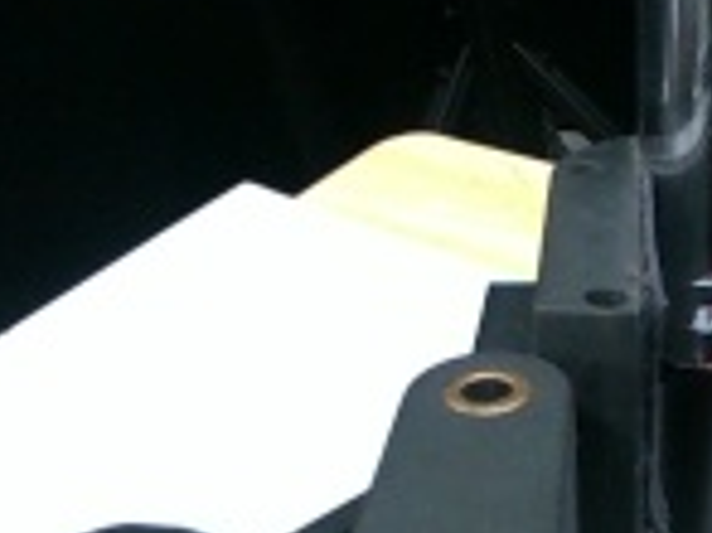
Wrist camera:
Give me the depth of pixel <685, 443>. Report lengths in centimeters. I'd estimate 9.0 centimeters.
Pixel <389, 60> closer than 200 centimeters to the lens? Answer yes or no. yes
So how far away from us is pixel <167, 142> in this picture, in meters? Looks like 1.146 meters.
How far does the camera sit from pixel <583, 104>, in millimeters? It's about 1368 millimeters away.
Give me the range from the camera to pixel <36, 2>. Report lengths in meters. Roughly 1.020 meters from the viewpoint.
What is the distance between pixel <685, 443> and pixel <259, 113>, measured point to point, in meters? Roughly 1.148 meters.
